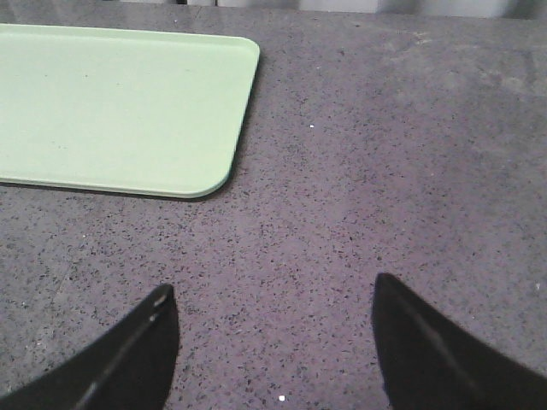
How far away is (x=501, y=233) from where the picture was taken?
33.9 cm

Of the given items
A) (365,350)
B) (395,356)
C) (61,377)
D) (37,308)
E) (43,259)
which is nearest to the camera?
(61,377)

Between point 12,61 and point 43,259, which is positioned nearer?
point 43,259

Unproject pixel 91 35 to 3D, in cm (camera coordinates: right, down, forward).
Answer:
(-23.2, -20.6, 54.7)

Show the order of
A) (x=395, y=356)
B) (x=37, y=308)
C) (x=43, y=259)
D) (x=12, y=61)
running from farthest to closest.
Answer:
(x=12, y=61) → (x=43, y=259) → (x=37, y=308) → (x=395, y=356)

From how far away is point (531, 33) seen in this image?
21.96 inches

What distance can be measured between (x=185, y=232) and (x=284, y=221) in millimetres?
81

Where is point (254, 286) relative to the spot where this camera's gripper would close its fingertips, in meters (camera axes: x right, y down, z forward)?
(-0.015, 0.035, 0.192)

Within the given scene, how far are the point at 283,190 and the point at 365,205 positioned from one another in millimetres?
72

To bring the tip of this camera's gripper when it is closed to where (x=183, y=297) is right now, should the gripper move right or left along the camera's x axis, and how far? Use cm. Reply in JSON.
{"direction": "left", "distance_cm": 6.6}

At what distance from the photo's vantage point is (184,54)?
0.52 metres

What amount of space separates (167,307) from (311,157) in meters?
0.31

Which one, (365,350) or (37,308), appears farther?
(37,308)

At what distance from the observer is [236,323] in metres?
0.29

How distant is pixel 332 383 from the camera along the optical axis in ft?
0.86

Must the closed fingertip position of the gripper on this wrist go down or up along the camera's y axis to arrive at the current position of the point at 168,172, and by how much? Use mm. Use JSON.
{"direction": "up", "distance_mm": 52}

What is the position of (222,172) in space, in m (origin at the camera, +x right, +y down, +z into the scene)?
(-0.043, -0.020, 0.373)

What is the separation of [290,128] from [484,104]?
211mm

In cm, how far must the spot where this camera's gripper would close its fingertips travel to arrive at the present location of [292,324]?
18.2

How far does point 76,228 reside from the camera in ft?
1.13

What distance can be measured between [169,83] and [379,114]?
0.24 metres

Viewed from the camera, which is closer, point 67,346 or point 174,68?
point 67,346

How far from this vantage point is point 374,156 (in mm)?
401

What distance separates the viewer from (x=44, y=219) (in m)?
0.35

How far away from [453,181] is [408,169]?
3.9 cm

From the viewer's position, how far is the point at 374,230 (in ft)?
1.12

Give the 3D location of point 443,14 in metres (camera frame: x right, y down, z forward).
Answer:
(0.242, -0.254, 0.598)
